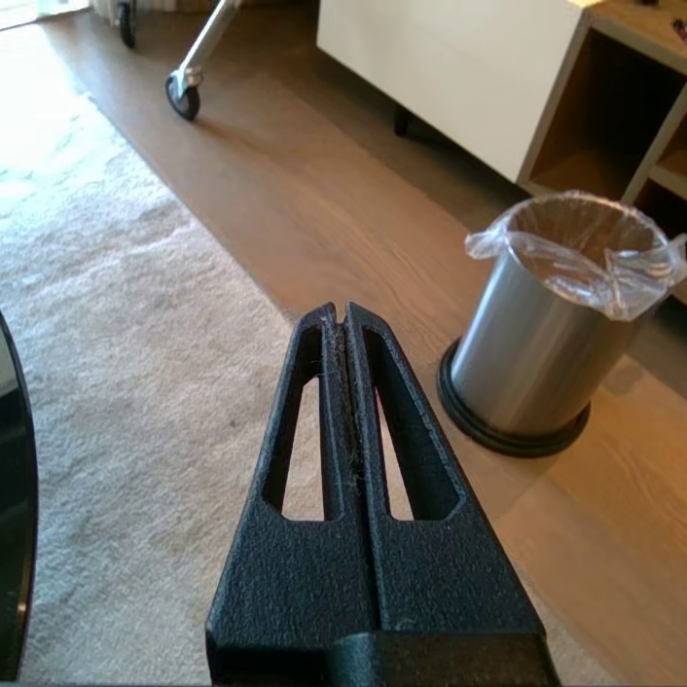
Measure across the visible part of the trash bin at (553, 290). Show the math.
Physical size ~ 36.2 cm
Edge pixels: (460, 428), (614, 202)
Size in the image = sqrt((614 - 460)**2 + (428 - 202)**2) = 273 px
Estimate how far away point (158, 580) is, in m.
0.781
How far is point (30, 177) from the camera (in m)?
1.260
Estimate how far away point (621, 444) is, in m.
0.926
